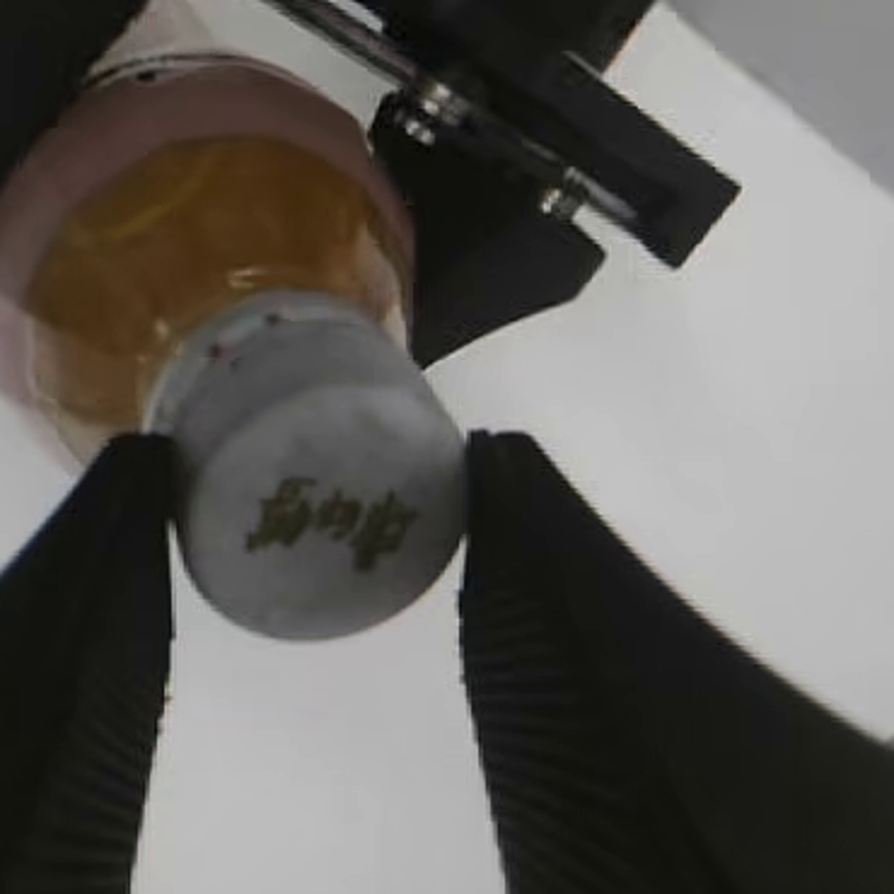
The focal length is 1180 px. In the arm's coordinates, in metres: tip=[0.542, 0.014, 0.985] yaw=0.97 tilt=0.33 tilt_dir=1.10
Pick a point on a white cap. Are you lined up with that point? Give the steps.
White cap: pixel (317, 494)
Going straight down, the gripper lands at: (322, 526)
Offset right in the picture ≈ -0.003 m
Offset up in the picture ≈ 0.009 m
Picture right, in the arm's axes = (cos(yaw), sin(yaw)) = (cos(0.97), sin(0.97)) = (0.565, 0.825)
Picture up, in the arm's axes = (-sin(yaw), cos(yaw)) = (-0.825, 0.565)
Move = offset right · picture right + offset up · picture up = -0.003 · (0.565, 0.825) + 0.009 · (-0.825, 0.565) = (-0.009, 0.003) m
Goal = tip + move = (0.542, 0.014) + (-0.009, 0.003) = (0.533, 0.017) m
Distance to move = √((-0.009)² + 0.003²) = 0.009 m
Lined up (within 0.02 m)? 0.009 < 0.02, so yes
